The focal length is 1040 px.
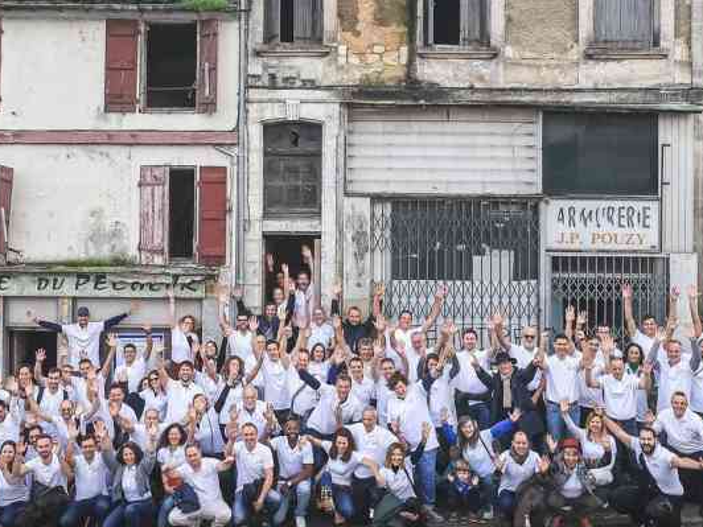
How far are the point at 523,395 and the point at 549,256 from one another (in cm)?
549

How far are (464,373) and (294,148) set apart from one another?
6549 millimetres

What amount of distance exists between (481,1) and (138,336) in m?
8.73

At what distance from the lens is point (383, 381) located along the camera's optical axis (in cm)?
1358

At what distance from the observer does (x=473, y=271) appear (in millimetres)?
18944

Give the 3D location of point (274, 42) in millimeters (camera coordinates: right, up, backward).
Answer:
(-1414, 4025, -18873)

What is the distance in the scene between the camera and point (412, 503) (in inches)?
488

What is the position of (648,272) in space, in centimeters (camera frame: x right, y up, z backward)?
(530, -17, -1916)

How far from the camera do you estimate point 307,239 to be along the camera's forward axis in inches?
746

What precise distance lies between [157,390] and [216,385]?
2.59 feet

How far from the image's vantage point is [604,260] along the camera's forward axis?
19.2 m

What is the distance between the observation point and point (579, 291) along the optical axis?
19.1m

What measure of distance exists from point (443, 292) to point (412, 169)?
98.6 inches

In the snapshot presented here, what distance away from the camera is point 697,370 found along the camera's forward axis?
13965 mm

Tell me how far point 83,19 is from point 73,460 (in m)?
9.19

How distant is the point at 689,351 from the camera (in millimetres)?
15648

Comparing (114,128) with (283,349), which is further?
(114,128)

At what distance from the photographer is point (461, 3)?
19182 millimetres

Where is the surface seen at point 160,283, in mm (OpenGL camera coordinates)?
(-3398, -353, -18260)
